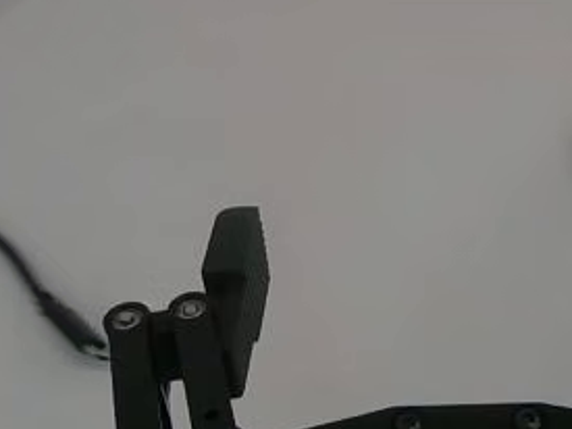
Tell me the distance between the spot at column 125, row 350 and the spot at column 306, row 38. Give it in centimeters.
That's roughly 26.8 centimeters.
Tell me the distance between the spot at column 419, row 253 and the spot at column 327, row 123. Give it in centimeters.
That's roughly 8.4 centimeters.
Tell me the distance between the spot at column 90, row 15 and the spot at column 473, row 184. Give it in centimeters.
That's roughly 25.2 centimeters.
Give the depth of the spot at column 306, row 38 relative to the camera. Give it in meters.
Depth: 0.395 meters.
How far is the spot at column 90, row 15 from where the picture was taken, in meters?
Around 0.461 meters.
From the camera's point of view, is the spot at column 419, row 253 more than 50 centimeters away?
no
